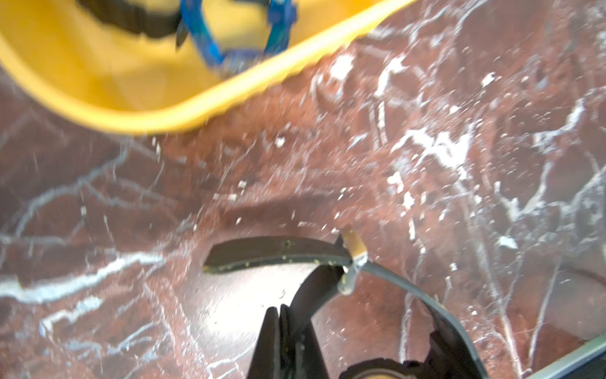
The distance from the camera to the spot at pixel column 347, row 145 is 19.4 centimetres.
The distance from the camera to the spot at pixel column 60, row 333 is 14.1 centimetres.
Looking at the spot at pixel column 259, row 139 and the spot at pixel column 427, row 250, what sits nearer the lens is the spot at pixel column 259, row 139.
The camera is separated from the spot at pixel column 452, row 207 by 22.8 centimetres.
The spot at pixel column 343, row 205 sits 19.5 centimetres from the camera.
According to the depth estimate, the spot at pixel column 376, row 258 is 20.6 centimetres from the camera.
